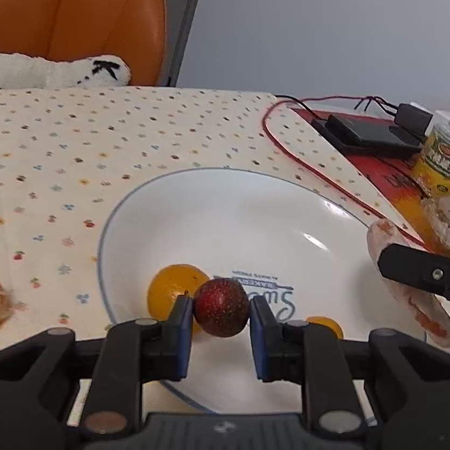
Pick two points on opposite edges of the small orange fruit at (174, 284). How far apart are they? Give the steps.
True span ≈ 3.4 cm
Opposite edges: (148, 311), (193, 266)
Apparent span = √((193 - 148)² + (311 - 266)²) = 64 px
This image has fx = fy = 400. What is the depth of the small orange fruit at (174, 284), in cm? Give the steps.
Depth = focal length · true span / apparent span = 400 · 3.4 / 64 = 21.2 cm
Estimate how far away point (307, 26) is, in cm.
112.4
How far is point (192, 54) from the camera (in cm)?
170.5
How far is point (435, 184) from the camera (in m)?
0.468
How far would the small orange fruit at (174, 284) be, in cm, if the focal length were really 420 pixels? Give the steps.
Depth = focal length · true span / apparent span = 420 · 3.4 / 64 = 22.3 cm
